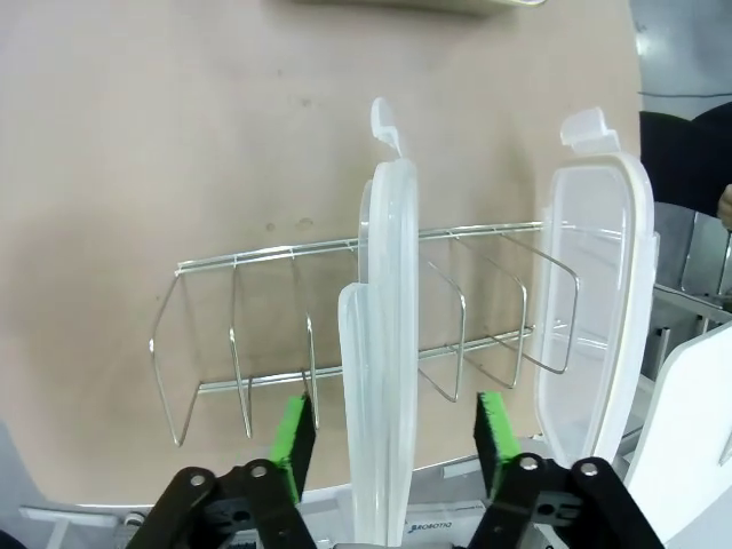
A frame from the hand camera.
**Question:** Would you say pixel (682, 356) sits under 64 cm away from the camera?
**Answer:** yes

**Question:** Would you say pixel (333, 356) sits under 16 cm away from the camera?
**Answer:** no

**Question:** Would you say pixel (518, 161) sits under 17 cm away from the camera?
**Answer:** no

